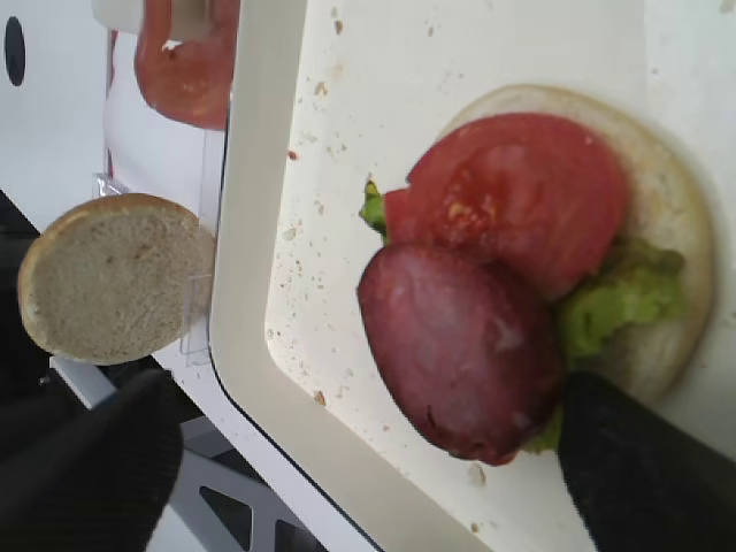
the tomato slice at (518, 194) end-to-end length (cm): 4.9
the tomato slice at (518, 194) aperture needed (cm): 3.4
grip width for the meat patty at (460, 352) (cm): 5.8
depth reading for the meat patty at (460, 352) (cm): 13.0
